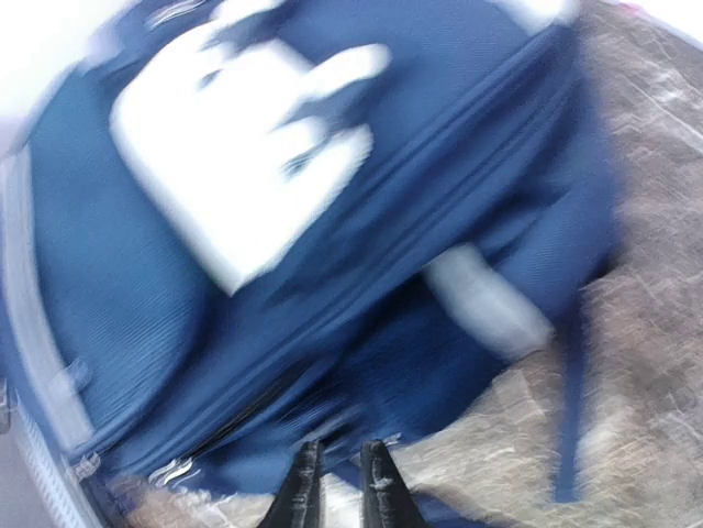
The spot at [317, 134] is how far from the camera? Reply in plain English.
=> Seen from the camera, the spot at [317, 134] lies at a depth of 12.0 cm.
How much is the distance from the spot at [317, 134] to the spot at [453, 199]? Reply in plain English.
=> Measured in 3D, the distance from the spot at [317, 134] to the spot at [453, 199] is 5.1 cm.
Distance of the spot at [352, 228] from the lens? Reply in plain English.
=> In this image, the depth of the spot at [352, 228] is roughly 12.1 cm.
